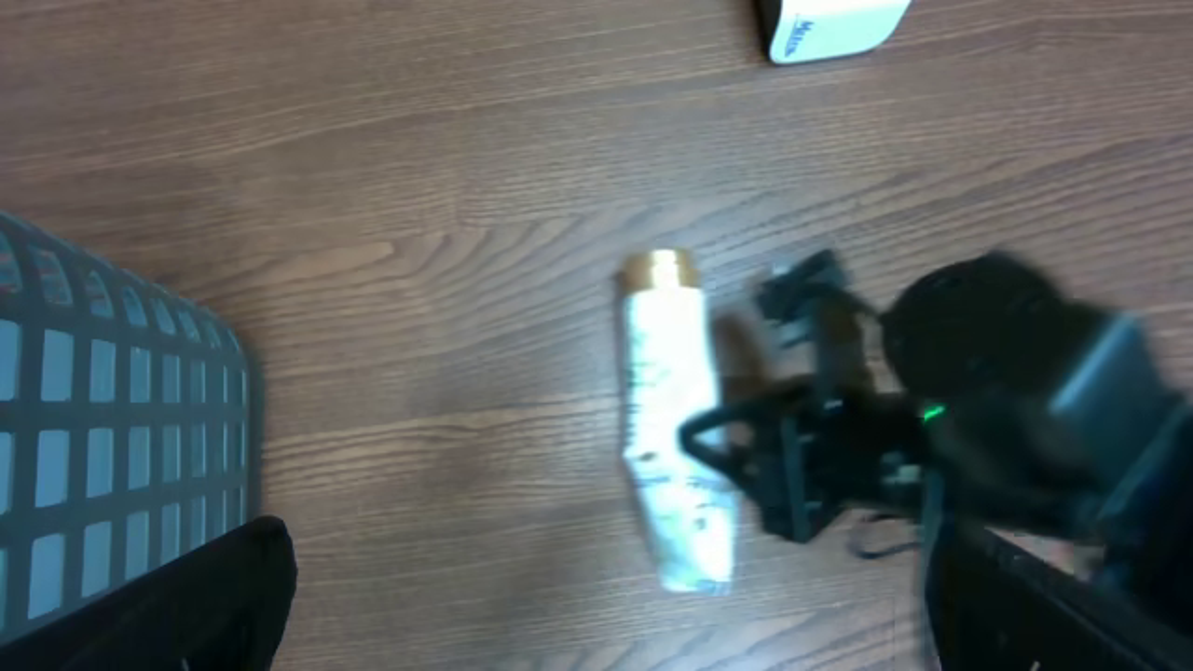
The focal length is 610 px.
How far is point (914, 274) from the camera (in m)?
0.417
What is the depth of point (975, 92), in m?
0.435
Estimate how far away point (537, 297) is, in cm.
40.8
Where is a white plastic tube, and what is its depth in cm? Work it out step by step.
Position in the image: (685, 492)
Edge pixels: (645, 254), (696, 591)
Size in the image = sqrt((696 - 645)**2 + (591 - 254)**2) = 341 px
Physical size ~ 20.2 cm
Distance from the camera = focal length * physical size / size in the image = 610 * 20.2 / 341 = 36.1 cm
